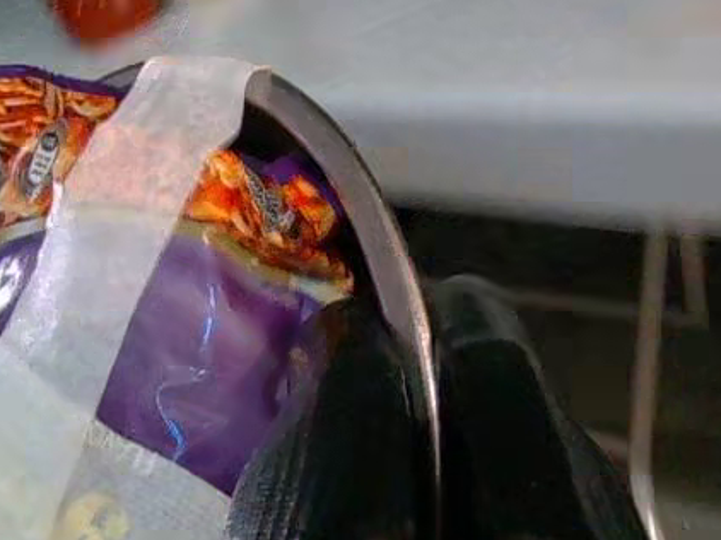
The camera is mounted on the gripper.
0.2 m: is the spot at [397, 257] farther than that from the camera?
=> no
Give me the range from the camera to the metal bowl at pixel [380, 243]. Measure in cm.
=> It's about 9.5 cm away.
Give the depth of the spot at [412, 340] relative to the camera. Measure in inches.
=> Around 3.3 in.
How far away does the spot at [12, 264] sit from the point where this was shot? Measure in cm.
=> It's roughly 13.3 cm from the lens.
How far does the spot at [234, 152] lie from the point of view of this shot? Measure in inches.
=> It's 4.4 in away.
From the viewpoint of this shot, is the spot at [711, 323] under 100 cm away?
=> yes
